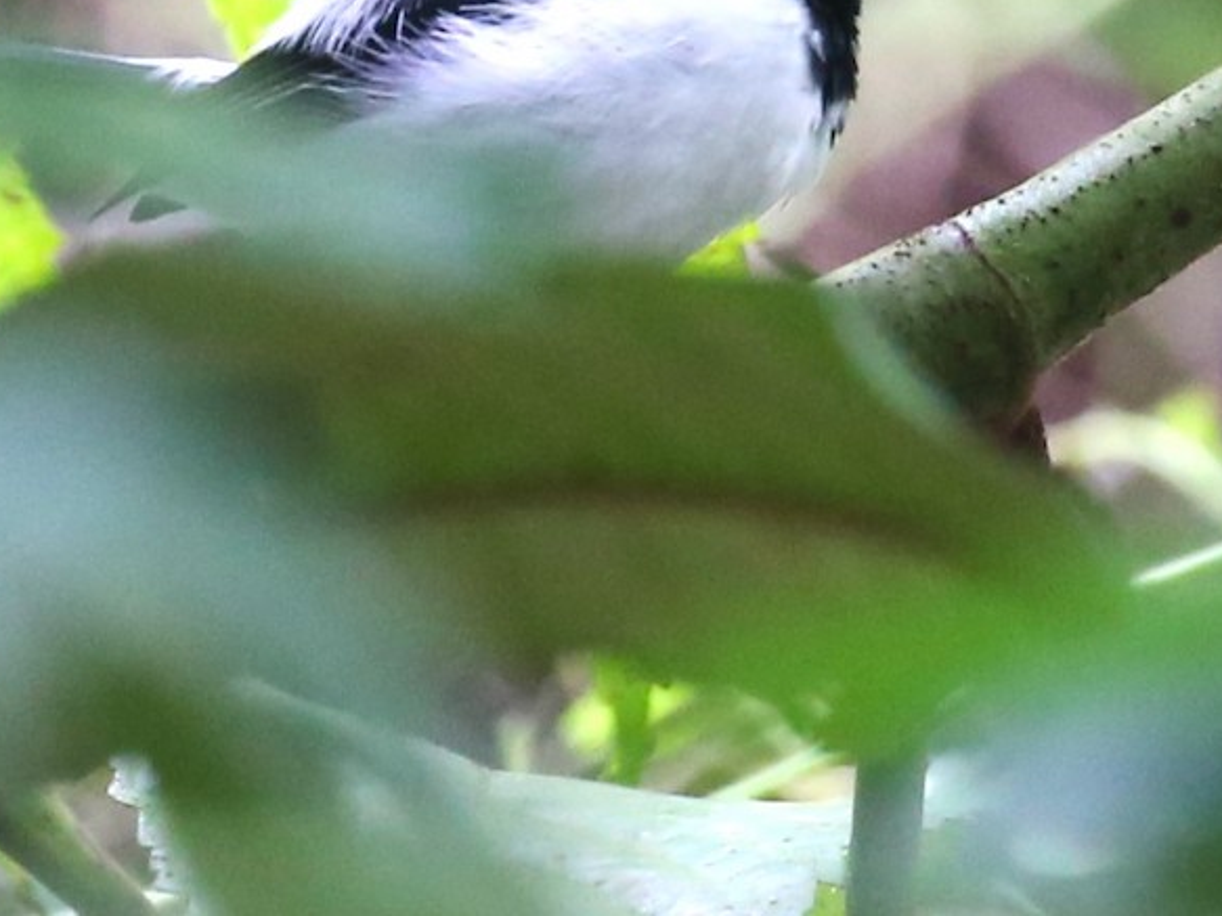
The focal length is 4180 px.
The camera is separated from the stem located at (1124, 214) by 56.6 cm.
